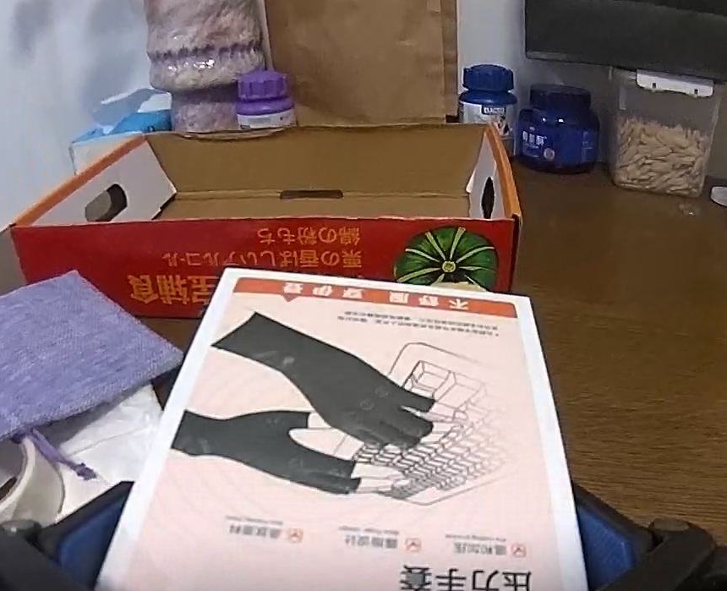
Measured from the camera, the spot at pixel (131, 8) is 0.753 metres away.
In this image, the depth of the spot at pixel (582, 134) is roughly 0.609 metres.
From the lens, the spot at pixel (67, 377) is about 0.291 metres away.
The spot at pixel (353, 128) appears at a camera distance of 0.550 metres.
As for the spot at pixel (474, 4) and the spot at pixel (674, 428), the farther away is the spot at pixel (474, 4).
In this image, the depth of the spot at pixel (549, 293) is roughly 0.412 metres.
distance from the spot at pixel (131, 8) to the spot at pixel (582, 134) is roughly 0.602 metres
